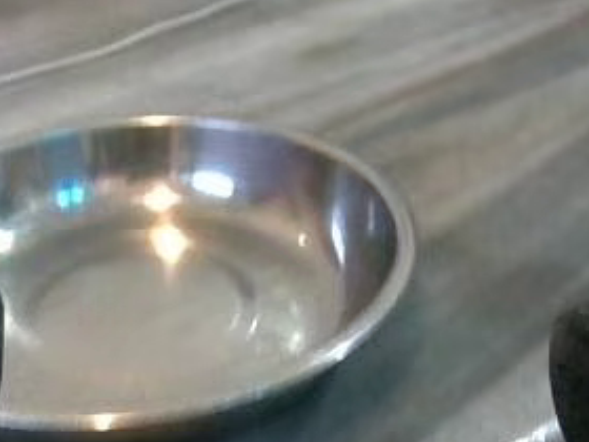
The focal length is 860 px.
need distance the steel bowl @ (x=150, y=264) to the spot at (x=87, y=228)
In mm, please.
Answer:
The direct distance between the steel bowl @ (x=150, y=264) and the spot at (x=87, y=228) works out to 26 mm.
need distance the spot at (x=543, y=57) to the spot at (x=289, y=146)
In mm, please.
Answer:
The direct distance between the spot at (x=543, y=57) and the spot at (x=289, y=146) works out to 212 mm.
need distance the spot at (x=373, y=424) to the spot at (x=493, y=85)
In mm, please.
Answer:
The direct distance between the spot at (x=373, y=424) and the spot at (x=493, y=85) works out to 242 mm.
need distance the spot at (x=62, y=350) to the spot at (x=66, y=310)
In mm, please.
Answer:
The direct distance between the spot at (x=62, y=350) and the spot at (x=66, y=310) works out to 17 mm.
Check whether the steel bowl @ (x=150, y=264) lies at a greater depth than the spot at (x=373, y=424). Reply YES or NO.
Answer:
YES
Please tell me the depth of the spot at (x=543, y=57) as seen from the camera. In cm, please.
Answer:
The distance between the lens and the spot at (x=543, y=57) is 45 cm.
